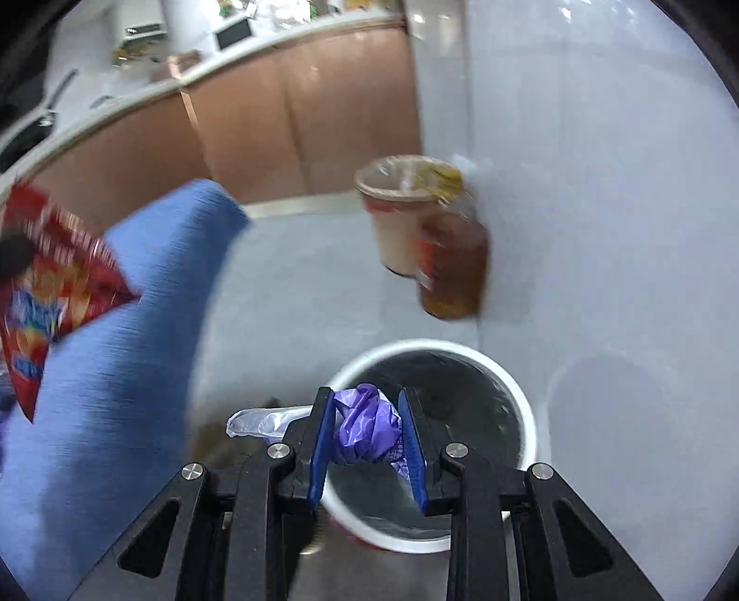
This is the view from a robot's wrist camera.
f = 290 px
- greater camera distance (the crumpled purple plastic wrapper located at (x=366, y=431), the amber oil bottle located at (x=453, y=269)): The amber oil bottle.
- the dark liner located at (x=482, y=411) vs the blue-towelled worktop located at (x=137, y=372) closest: The blue-towelled worktop.
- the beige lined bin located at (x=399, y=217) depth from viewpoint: 664 millimeters.
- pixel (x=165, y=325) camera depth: 183 millimeters.
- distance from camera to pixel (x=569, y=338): 214 millimeters.
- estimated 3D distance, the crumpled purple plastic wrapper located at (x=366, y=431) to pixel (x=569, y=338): 216 millimeters.
